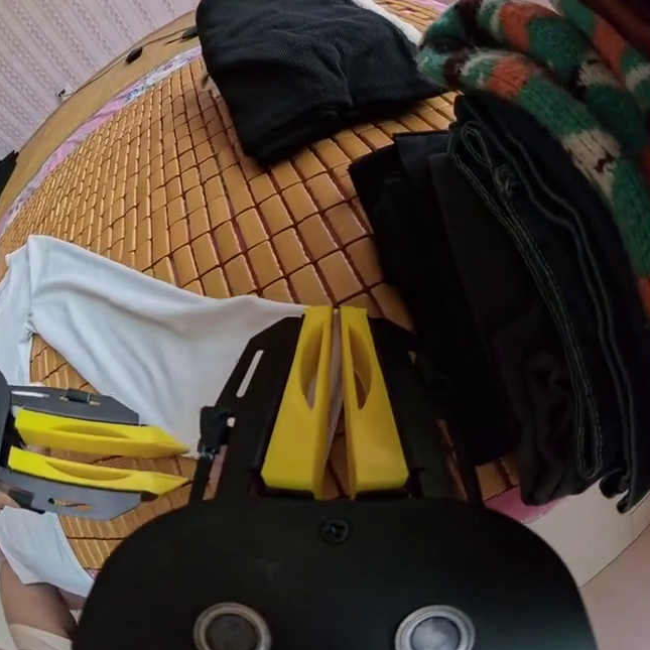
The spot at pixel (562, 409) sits 3.8in from the camera.
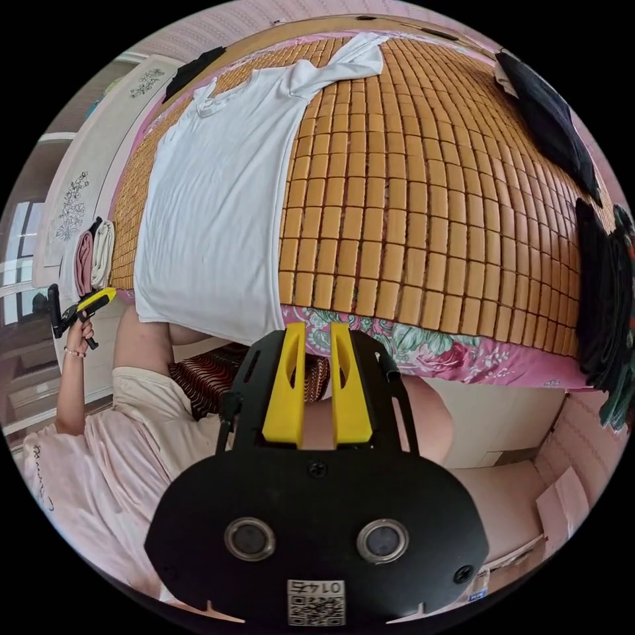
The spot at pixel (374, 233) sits 6.9in from the camera.
